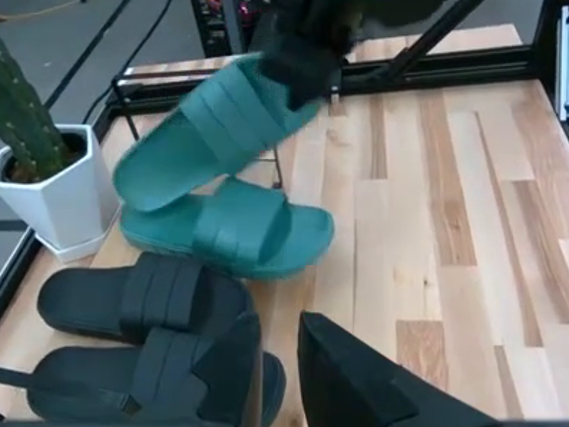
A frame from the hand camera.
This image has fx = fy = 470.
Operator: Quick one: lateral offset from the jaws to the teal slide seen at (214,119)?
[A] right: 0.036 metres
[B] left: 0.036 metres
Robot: [B]
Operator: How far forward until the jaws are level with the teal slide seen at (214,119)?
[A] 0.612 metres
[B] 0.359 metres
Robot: [B]
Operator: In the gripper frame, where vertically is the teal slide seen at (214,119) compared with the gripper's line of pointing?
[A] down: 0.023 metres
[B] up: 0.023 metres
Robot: [B]
